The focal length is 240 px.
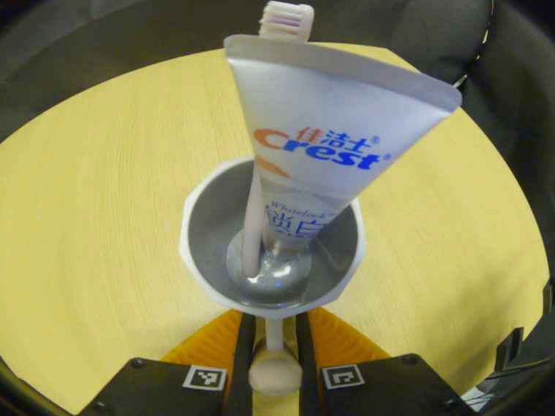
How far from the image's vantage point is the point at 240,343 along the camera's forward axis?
3.76 inches

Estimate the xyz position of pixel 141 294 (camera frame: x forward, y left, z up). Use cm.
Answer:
(16.8, 12.0, -8.7)

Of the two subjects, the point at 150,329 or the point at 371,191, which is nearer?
the point at 150,329

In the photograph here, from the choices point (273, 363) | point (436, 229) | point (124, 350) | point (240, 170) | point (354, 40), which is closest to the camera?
point (273, 363)

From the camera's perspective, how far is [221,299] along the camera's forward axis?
92mm

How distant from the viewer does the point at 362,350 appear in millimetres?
83

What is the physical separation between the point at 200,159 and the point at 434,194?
10.66 inches

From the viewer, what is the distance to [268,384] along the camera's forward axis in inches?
2.74

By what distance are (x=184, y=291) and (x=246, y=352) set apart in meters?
0.11

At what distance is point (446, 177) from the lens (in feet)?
0.81

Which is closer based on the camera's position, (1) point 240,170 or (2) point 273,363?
(2) point 273,363

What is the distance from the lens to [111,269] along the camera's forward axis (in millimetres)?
176

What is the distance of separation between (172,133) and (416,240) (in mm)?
305

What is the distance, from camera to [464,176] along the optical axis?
0.819 feet

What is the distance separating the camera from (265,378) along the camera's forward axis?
73 millimetres

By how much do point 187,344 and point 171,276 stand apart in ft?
0.33

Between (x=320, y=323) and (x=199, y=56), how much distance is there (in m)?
0.49

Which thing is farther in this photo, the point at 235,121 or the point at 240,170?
the point at 235,121

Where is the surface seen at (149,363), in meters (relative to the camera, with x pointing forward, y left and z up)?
(0.064, 0.053, -0.073)

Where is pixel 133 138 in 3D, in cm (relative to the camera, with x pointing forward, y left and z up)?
(24.4, 18.2, 10.2)

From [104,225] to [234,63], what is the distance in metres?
0.24

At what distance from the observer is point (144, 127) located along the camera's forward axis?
25.2 cm

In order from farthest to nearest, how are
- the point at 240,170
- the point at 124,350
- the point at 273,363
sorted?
the point at 124,350 > the point at 240,170 > the point at 273,363
